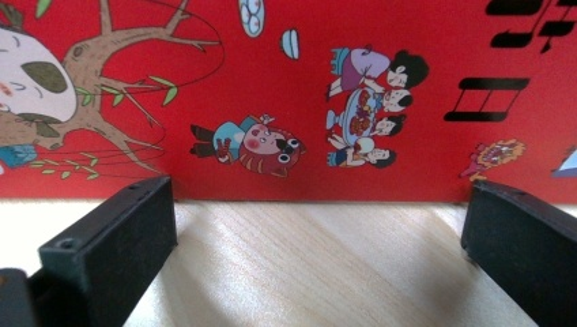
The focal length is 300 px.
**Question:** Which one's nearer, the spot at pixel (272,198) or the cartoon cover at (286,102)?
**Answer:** cartoon cover at (286,102)

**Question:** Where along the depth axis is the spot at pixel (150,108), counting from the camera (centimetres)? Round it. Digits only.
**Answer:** 7

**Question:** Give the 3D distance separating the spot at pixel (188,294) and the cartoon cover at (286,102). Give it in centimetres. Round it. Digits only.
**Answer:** 6

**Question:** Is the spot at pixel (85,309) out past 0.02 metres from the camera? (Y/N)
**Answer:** Y.

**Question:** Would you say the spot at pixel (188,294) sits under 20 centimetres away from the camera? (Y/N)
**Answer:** Y.

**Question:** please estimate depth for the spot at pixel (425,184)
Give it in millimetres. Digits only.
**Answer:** 85

